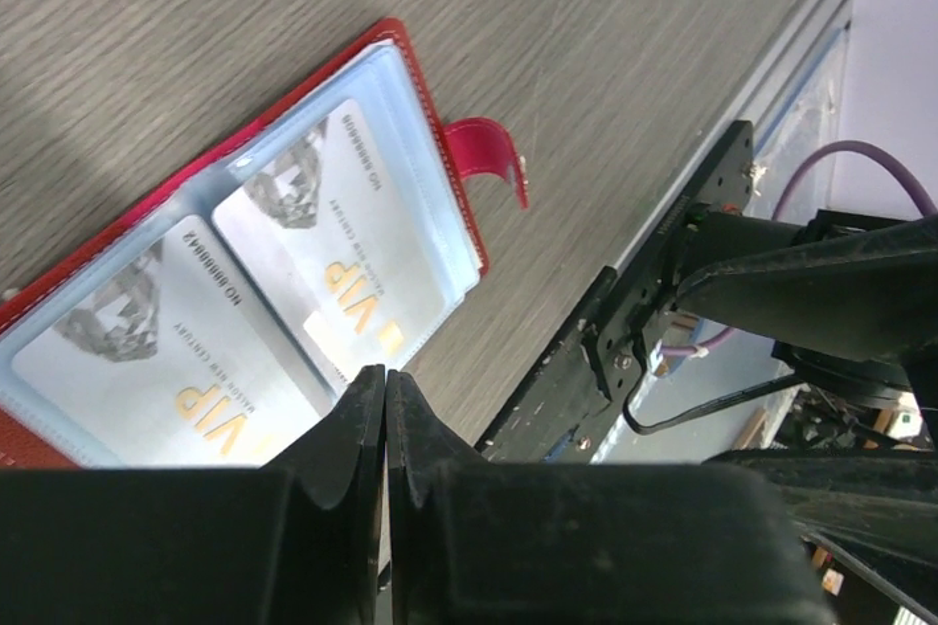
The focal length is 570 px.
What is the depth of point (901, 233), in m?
0.12
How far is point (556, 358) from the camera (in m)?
0.30
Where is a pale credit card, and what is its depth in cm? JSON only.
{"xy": [168, 366], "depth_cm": 14.8}
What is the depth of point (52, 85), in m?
0.12
